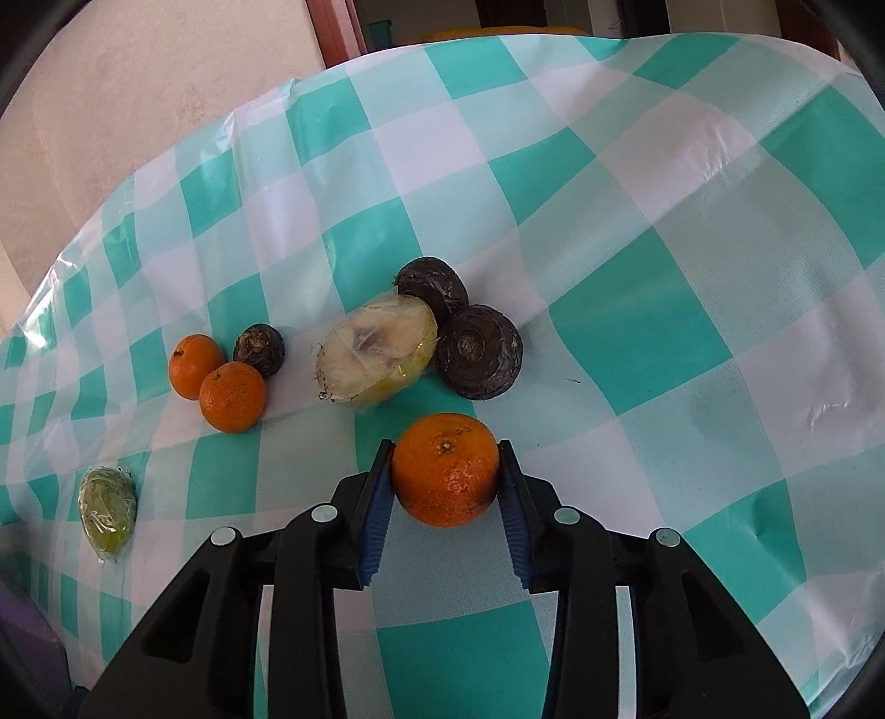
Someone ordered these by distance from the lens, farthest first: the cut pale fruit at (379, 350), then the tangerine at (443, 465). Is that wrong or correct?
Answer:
correct
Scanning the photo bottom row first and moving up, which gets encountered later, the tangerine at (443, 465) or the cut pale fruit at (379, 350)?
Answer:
the cut pale fruit
